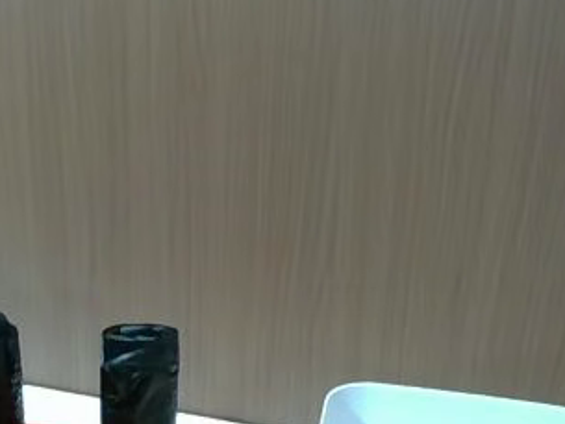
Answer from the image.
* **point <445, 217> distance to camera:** 21.9in
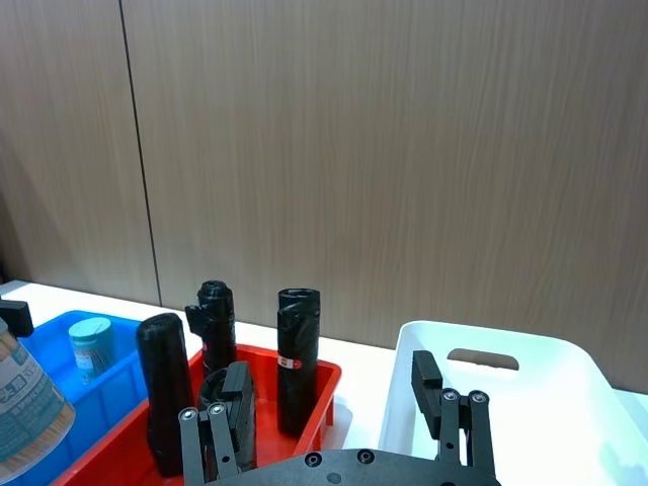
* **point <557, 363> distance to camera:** 17.1in
